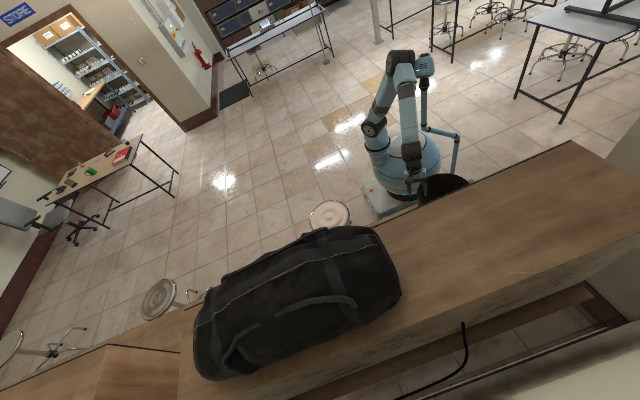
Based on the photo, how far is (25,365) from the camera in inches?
106.41

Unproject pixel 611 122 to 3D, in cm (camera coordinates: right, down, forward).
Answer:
(259.6, -69.0, 215.9)

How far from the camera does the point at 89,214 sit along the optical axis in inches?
165.62

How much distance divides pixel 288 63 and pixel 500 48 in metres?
3.794

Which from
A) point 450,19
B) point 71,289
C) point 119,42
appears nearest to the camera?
point 71,289

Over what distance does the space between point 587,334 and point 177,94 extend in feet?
18.707

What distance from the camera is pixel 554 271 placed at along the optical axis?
2.143 ft

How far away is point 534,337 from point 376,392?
1055 mm

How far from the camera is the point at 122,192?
4.284 metres

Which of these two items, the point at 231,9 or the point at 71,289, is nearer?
the point at 71,289

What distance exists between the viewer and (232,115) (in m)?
4.651

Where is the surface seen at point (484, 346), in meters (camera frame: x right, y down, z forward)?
(1.062, 0.946, 1.565)

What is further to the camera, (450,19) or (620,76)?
(450,19)

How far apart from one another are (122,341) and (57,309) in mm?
2583

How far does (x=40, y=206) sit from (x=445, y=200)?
6141 millimetres

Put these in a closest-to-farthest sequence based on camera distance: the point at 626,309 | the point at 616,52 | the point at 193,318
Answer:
the point at 193,318 < the point at 626,309 < the point at 616,52

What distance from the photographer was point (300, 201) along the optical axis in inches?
110.43

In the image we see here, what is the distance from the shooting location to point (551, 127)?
2.321 metres

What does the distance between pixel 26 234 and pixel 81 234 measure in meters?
0.743

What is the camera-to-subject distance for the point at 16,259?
355.2cm

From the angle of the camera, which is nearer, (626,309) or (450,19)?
(626,309)

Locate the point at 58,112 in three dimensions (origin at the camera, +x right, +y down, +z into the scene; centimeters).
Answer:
(-425.9, -142.5, 394.9)

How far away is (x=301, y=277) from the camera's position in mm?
542
